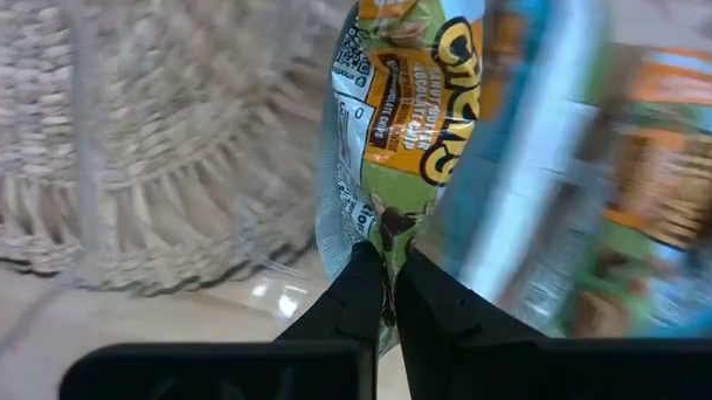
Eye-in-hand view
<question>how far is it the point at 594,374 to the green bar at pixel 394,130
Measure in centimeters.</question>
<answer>My estimate is 6.6 cm.</answer>
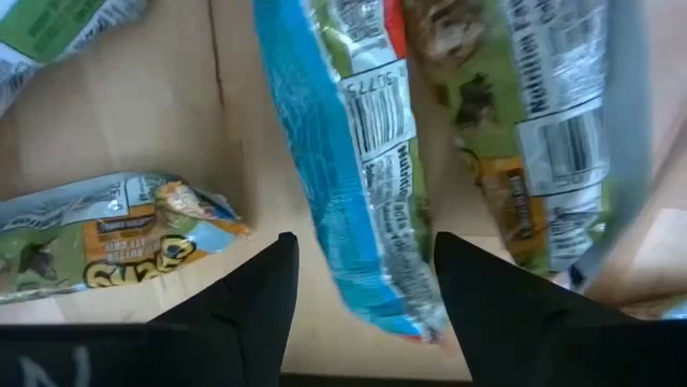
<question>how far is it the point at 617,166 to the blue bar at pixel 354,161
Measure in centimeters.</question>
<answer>My estimate is 6.0 cm.</answer>
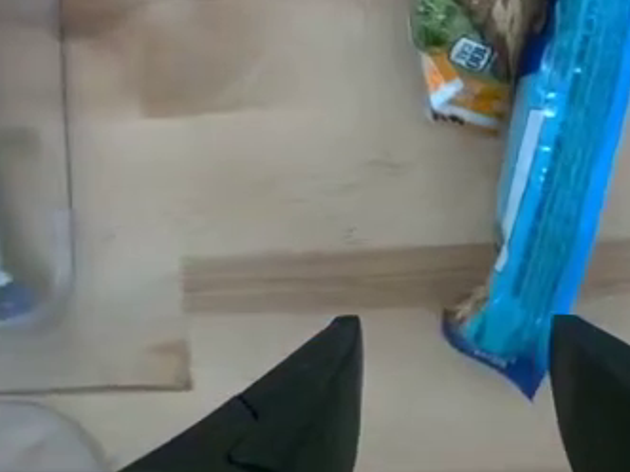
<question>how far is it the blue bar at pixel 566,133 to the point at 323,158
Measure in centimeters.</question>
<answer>My estimate is 7.4 cm.</answer>
